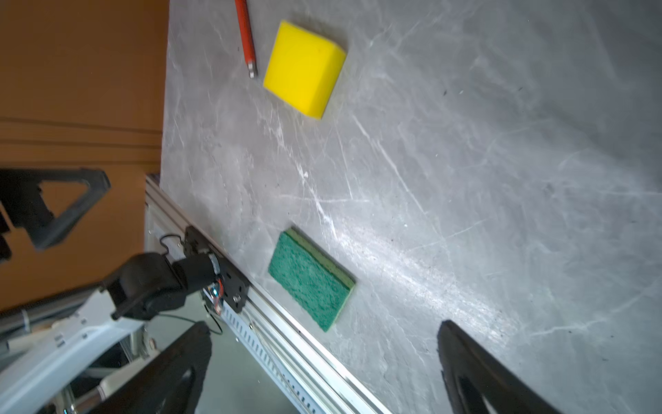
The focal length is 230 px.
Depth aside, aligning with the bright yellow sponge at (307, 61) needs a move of 0.014 m to the left and 0.100 m up.
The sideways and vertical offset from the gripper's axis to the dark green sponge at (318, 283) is 0.003 m to the left and 0.129 m down.
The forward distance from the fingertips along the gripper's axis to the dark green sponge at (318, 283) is 0.153 m.
